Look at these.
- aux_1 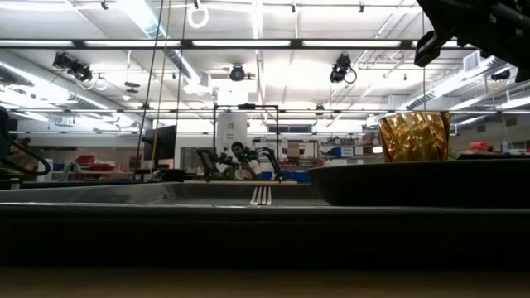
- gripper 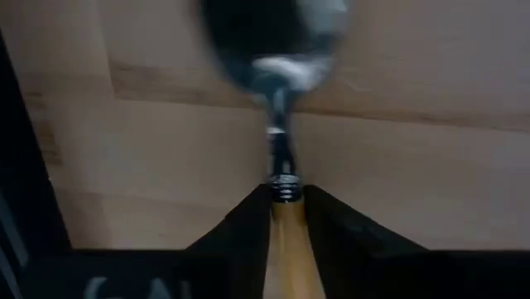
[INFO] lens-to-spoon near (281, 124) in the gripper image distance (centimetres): 9
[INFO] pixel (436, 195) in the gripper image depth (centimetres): 10
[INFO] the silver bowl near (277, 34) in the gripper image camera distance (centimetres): 8
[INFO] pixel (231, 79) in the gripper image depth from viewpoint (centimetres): 9
